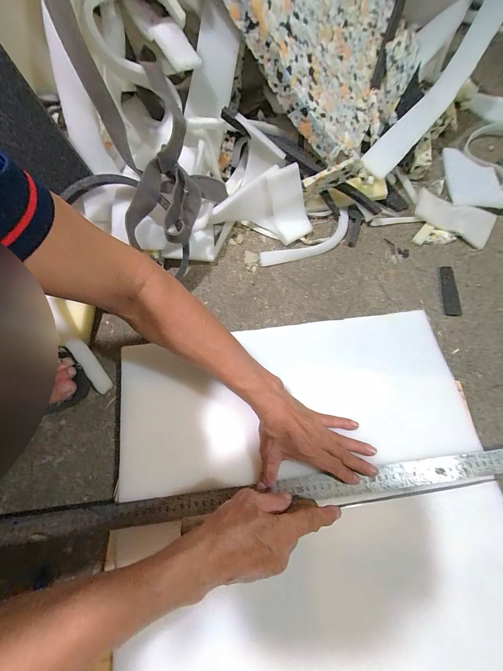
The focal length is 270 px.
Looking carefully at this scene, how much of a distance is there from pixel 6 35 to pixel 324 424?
0.708 meters

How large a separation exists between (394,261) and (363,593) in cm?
52.5

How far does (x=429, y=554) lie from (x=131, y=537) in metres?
0.378

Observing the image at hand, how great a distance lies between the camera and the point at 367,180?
1.680 ft

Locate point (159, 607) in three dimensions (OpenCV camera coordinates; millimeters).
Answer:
(-76, 224, 223)

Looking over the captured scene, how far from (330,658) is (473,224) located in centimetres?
72.7

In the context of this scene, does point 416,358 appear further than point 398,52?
No

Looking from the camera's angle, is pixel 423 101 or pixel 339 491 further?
pixel 423 101

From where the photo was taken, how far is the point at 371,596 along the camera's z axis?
0.330m

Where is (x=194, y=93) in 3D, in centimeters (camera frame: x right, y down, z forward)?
(-9.9, -42.0, 47.0)

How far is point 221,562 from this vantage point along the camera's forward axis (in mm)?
248

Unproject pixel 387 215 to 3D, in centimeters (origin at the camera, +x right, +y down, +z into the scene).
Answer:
(28.4, -25.1, 56.6)

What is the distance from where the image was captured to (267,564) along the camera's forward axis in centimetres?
25.8

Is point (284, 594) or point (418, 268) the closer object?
point (284, 594)

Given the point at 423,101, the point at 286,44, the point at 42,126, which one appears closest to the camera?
the point at 42,126

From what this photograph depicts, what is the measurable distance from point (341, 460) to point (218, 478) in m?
0.167

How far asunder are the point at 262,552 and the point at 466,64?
33.93 inches

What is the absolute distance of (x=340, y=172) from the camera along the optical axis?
0.473 m

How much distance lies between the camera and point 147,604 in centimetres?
21.9

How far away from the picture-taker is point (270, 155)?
508mm

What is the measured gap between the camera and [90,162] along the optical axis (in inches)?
17.25

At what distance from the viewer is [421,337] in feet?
1.481

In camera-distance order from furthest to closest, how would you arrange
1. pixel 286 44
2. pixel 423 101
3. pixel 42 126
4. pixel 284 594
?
pixel 423 101 > pixel 286 44 > pixel 42 126 > pixel 284 594
